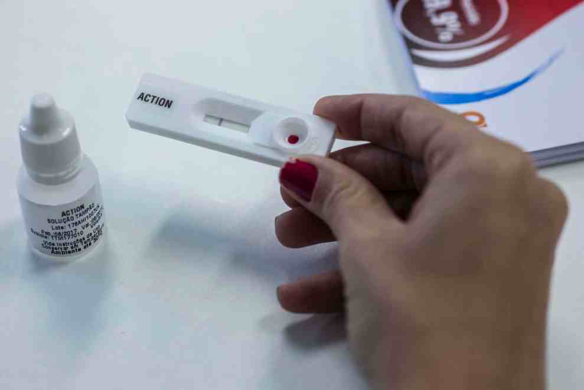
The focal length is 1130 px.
**Question:** In this picture, how far from the camera is the white dropper bottle near <58, 185>? Give it in centimetres.
**Answer:** roughly 38.6 cm

**Question:** The white plastic test device near <227, 122> closer than the spot at <407, 312>? Write 1 for yes and 0 for no.
**Answer:** 0

**Question:** Could you estimate how far the spot at <13, 83> is from the camera? Give it in centimetres.
**Answer:** roughly 47.0 cm

**Question:** How much distance separates the camera from the spot at <49, 319>? Give it in centimetres.
**Answer:** roughly 40.7 cm

**Question:** Does the white bottle cap near <49, 142> fall at a range of less than 20 cm from the camera? Write 1 for yes and 0 for no.
**Answer:** 0

**Question:** How far from the white plastic test device near <227, 122> is the white dropper bottle near <58, 185>? Give it in centimetres.
**Answer:** roughly 6.7 cm

**Question:** I want to know how far the spot at <540, 52> is from the camera. Give it in centimetres.
**Answer:** roughly 48.5 cm

